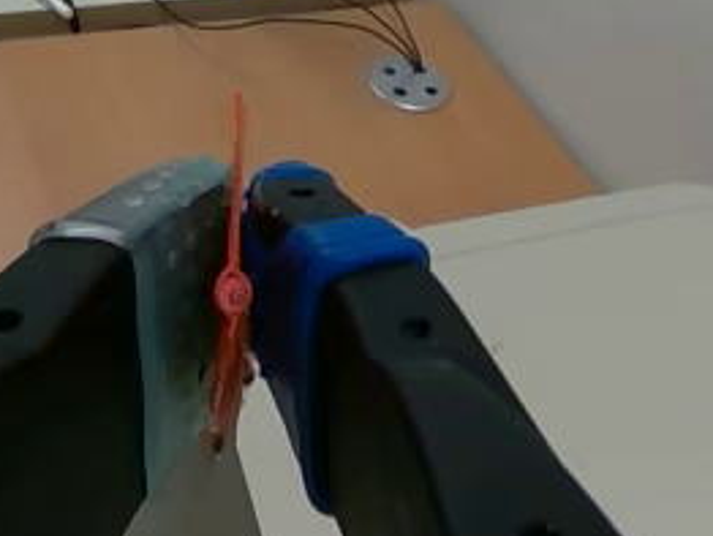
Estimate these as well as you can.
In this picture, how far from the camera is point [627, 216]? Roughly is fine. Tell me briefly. The camera sees point [627, 216] at a depth of 529 millimeters.
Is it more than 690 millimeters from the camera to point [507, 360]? No
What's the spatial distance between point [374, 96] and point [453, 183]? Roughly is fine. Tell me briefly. The estimated distance from point [453, 183] to point [374, 96] is 116 millimeters.
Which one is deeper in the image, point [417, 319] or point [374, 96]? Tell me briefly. Comparing how far point [374, 96] and point [417, 319] are from the camera, the farther is point [374, 96].
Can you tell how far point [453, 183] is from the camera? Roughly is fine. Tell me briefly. The depth of point [453, 183] is 856 millimeters.
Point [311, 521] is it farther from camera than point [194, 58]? No
